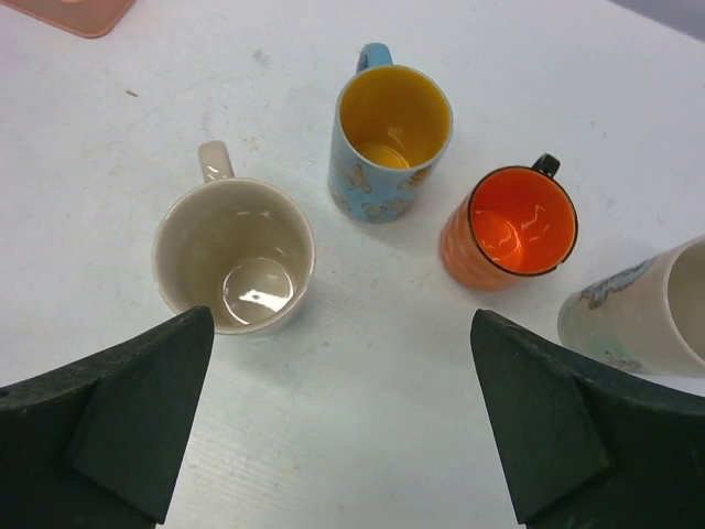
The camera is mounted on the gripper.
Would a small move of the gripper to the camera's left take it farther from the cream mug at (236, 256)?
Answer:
no
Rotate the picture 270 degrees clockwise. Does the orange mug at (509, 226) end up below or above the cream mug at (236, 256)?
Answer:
above
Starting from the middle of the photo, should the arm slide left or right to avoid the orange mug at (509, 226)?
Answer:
left
